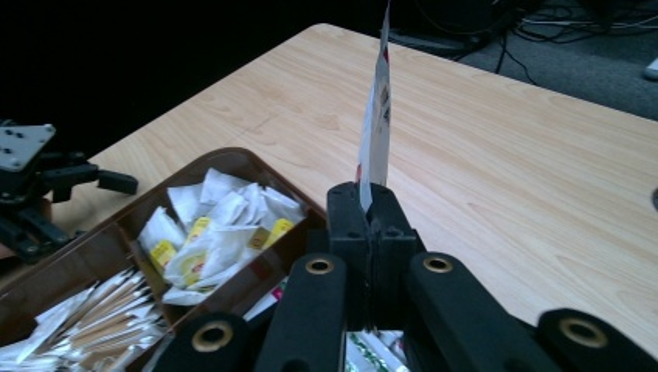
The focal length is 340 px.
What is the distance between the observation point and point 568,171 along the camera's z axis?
297 mm

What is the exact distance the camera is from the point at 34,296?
0.903 ft

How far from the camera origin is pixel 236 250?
259 mm

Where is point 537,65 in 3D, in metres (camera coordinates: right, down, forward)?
(0.862, -0.495, 1.379)

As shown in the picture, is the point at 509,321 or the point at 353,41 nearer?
the point at 509,321

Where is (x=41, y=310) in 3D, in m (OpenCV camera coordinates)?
(-0.244, 0.106, 0.284)

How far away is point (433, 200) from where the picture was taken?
0.31 metres

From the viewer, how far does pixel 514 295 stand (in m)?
0.24

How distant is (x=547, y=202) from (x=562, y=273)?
2.55 inches

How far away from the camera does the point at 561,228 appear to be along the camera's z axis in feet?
0.87

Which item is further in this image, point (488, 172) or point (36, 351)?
point (488, 172)

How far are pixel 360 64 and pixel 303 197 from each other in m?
0.29

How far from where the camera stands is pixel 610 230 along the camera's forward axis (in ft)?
0.84

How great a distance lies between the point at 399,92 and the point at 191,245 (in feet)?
0.99

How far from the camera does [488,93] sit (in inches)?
15.17

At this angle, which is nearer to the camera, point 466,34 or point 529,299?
point 529,299

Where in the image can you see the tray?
(117, 233)

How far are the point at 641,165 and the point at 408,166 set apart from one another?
194mm
